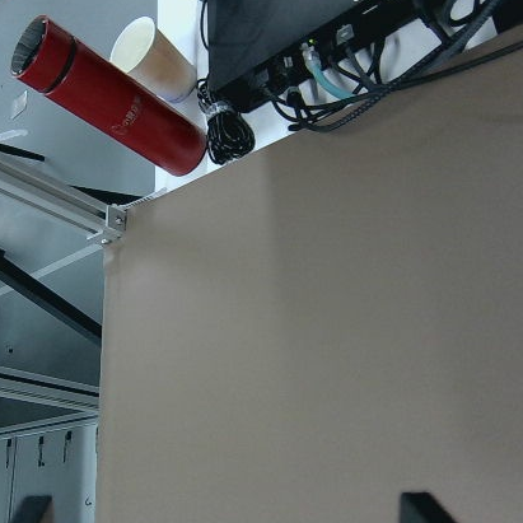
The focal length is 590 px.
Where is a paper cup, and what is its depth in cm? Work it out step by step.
Pixel: (144, 54)
Edge pixels: (122, 31), (186, 95)
Apparent span = √((186 - 122)² + (95 - 31)²) = 91 px
Real span ≈ 10.8 cm
Depth = focal length · real span / apparent span = 590 · 10.8 / 91 = 70.0 cm
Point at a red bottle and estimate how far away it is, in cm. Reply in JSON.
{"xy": [54, 62], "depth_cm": 56.5}
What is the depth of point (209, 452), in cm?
51.0
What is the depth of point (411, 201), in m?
0.440
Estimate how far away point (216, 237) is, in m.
0.581
